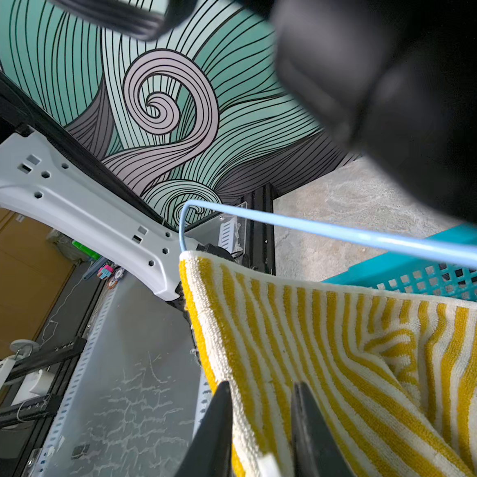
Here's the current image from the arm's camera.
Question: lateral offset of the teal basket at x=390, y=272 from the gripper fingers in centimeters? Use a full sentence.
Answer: For the fingers to line up with the teal basket at x=390, y=272, the hand should shift 12cm right.

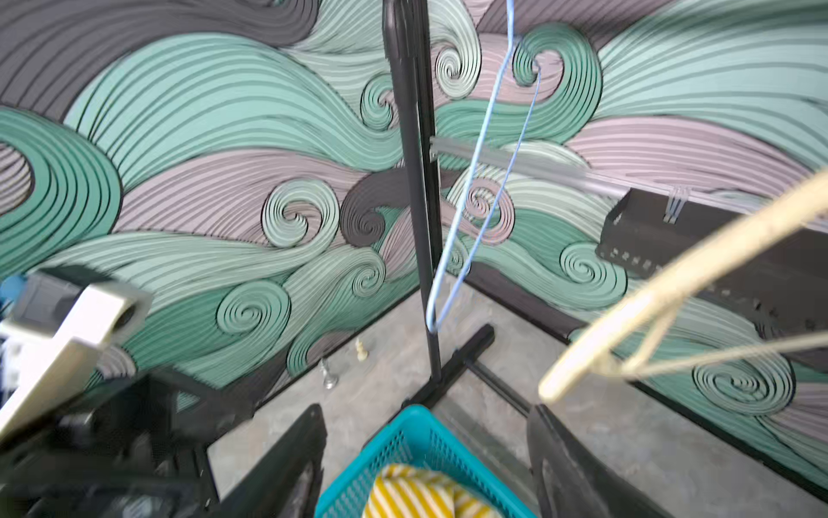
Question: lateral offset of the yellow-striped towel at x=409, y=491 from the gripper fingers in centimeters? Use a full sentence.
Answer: For the fingers to line up with the yellow-striped towel at x=409, y=491, the hand should shift 2cm left.

